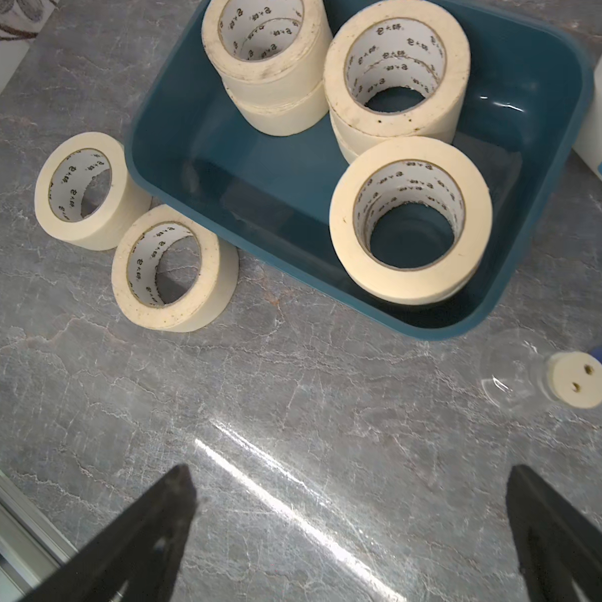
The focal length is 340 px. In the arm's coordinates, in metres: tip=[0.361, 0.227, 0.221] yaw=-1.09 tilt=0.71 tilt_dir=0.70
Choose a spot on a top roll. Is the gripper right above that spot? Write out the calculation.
Top roll: at (400, 44)
Going straight down, the gripper lands at: (393, 412)
Offset right in the picture ≈ 0.017 m
Offset up in the picture ≈ 0.287 m
Picture right, in the arm's axes = (cos(yaw), sin(yaw)) = (cos(-1.09), sin(-1.09)) = (0.462, -0.887)
Picture up, in the arm's axes = (-sin(yaw), cos(yaw)) = (0.887, 0.462)
Move = offset right × picture right + offset up × picture up = 0.017 × (0.462, -0.887) + 0.287 × (0.887, 0.462) = (0.262, 0.118) m
Goal = tip + move = (0.361, 0.227) + (0.262, 0.118) = (0.623, 0.345) m
Length of the move = √(0.262² + 0.118²) = 0.287 m
Lined up (within 0.02 m)? 0.287 ≥ 0.02, so no
